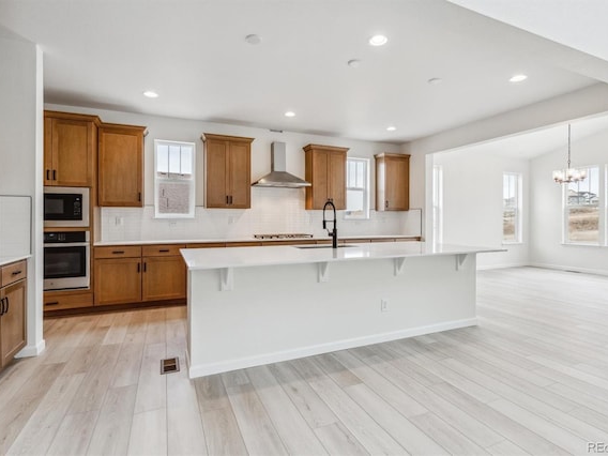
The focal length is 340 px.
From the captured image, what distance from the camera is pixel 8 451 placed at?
1.80m

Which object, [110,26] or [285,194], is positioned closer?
[110,26]

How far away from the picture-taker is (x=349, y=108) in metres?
4.75

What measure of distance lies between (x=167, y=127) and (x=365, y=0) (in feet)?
12.5

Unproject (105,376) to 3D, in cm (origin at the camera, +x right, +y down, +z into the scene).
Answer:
(-151, 113, 266)

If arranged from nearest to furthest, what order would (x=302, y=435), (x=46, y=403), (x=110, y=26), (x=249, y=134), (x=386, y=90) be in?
(x=302, y=435)
(x=46, y=403)
(x=110, y=26)
(x=386, y=90)
(x=249, y=134)

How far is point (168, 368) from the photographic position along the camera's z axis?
2.78 metres

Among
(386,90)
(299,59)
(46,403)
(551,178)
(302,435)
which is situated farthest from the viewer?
(551,178)

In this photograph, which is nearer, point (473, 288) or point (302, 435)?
point (302, 435)

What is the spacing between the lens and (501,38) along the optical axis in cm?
222

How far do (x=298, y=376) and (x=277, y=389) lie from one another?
0.81 feet

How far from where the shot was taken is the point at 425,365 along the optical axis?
2758 mm

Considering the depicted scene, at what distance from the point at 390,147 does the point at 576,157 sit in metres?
4.53

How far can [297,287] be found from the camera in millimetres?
2995

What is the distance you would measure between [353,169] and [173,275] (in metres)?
3.77

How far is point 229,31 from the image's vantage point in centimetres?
284

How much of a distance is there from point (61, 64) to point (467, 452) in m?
4.60

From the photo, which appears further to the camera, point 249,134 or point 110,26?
point 249,134

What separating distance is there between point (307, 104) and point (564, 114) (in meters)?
3.13

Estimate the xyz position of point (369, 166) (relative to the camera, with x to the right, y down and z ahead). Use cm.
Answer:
(129, -120, 668)

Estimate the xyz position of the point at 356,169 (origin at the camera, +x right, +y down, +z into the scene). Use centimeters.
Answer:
(104, -113, 664)

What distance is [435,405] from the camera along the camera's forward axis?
2160mm

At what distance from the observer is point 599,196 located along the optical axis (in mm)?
7273
